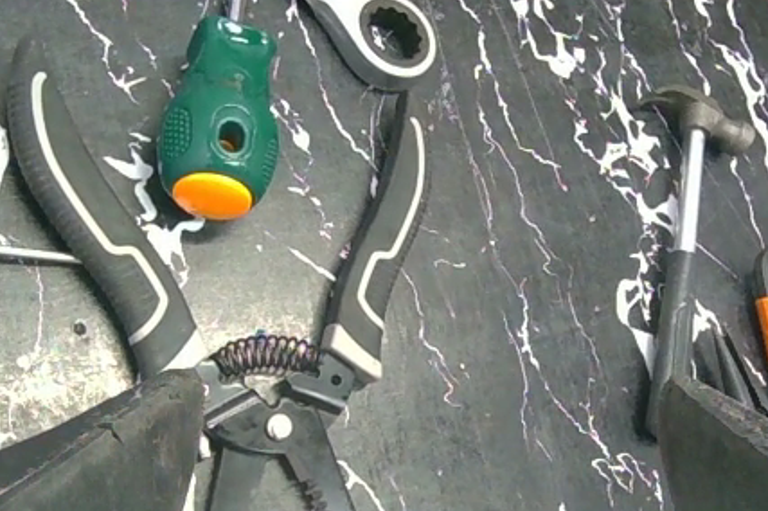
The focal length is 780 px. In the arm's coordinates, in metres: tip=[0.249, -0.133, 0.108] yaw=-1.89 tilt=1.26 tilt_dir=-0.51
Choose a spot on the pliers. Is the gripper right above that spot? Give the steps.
Pliers: pixel (259, 425)
Going straight down, the gripper lands at: (267, 446)
Error right in the image ≈ -0.003 m
Error up in the image ≈ 0.005 m
Image right, in the arm's axes = (cos(yaw), sin(yaw)) = (cos(-1.89), sin(-1.89)) = (-0.314, -0.949)
Image up, in the arm's axes = (-sin(yaw), cos(yaw)) = (0.949, -0.314)
Move = error right × image right + error up × image up = -0.003 × (-0.314, -0.949) + 0.005 × (0.949, -0.314) = (0.006, 0.001) m
Goal = tip + move = (0.249, -0.133) + (0.006, 0.001) = (0.255, -0.132) m
Length of the move = √(0.006² + 0.001²) = 0.006 m
Lined up (within 0.02 m)? 0.006 < 0.02, so yes
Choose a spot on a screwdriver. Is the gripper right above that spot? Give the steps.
Screwdriver: pixel (216, 144)
Going straight down, the gripper lands at: (267, 446)
Error right in the image ≈ -0.030 m
Error up in the image ≈ 0.074 m
Image right, in the arm's axes = (cos(yaw), sin(yaw)) = (cos(-1.89), sin(-1.89)) = (-0.314, -0.949)
Image up, in the arm's axes = (-sin(yaw), cos(yaw)) = (0.949, -0.314)
Move = error right × image right + error up × image up = -0.030 × (-0.314, -0.949) + 0.074 × (0.949, -0.314) = (0.080, 0.005) m
Goal = tip + move = (0.249, -0.133) + (0.080, 0.005) = (0.329, -0.128) m
Length of the move = √(0.080² + 0.005²) = 0.080 m
Lined up (within 0.02 m)? 0.080 ≥ 0.02, so no
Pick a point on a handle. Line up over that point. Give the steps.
Handle: pixel (101, 234)
Going straight down, the gripper lands at: (267, 446)
Error right in the image ≈ -0.053 m
Error up in the image ≈ 0.051 m
Image right, in the arm's axes = (cos(yaw), sin(yaw)) = (cos(-1.89), sin(-1.89)) = (-0.314, -0.949)
Image up, in the arm's axes = (-sin(yaw), cos(yaw)) = (0.949, -0.314)
Move = error right × image right + error up × image up = -0.053 × (-0.314, -0.949) + 0.051 × (0.949, -0.314) = (0.065, 0.034) m
Goal = tip + move = (0.249, -0.133) + (0.065, 0.034) = (0.314, -0.099) m
Length of the move = √(0.065² + 0.034²) = 0.073 m
Lined up before the move (within 0.02 m)? 0.073 ≥ 0.02, so no
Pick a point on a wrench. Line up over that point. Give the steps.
Wrench: pixel (371, 18)
Going straight down, the gripper lands at: (267, 446)
Error right in the image ≈ 0.025 m
Error up in the image ≈ 0.156 m
Image right, in the arm's axes = (cos(yaw), sin(yaw)) = (cos(-1.89), sin(-1.89)) = (-0.314, -0.949)
Image up, in the arm's axes = (-sin(yaw), cos(yaw)) = (0.949, -0.314)
Move = error right × image right + error up × image up = 0.025 × (-0.314, -0.949) + 0.156 × (0.949, -0.314) = (0.140, -0.073) m
Goal = tip + move = (0.249, -0.133) + (0.140, -0.073) = (0.389, -0.206) m
Length of the move = √(0.140² + (-0.073)²) = 0.158 m
Lined up before the move (within 0.02 m)? 0.158 ≥ 0.02, so no
